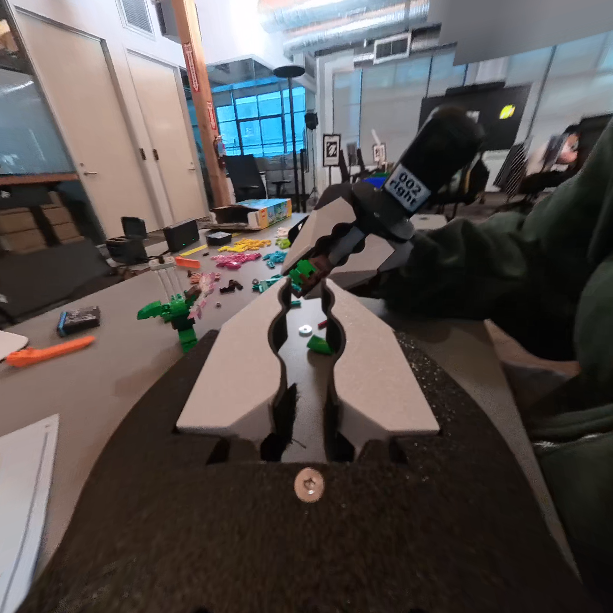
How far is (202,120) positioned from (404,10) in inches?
136.75

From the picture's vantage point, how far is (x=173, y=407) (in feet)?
0.222

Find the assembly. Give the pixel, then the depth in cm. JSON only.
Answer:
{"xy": [305, 275], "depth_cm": 16.2}

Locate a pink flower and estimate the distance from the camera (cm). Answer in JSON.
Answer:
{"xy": [202, 293], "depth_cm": 28.5}

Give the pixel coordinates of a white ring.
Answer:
[303, 329]

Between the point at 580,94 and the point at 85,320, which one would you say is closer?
the point at 85,320

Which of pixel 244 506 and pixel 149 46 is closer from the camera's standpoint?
pixel 244 506

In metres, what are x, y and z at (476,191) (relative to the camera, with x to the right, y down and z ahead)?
(2.014, -1.363, 3.046)

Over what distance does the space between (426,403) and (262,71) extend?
646.5 cm

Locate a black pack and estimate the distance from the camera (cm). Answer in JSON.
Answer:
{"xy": [79, 320], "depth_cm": 33.0}

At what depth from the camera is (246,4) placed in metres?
3.823

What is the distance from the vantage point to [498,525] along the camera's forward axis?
0.048 m

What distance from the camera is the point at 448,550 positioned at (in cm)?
4.2

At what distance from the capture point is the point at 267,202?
0.954 metres

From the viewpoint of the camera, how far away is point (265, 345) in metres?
0.088

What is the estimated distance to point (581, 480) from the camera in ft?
0.476

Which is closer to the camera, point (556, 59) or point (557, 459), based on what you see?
point (557, 459)

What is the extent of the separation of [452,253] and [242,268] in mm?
363

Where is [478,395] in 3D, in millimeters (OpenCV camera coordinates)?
(140, 73, 209)

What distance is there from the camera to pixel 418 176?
0.226 m

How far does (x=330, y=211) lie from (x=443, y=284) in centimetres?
17.1
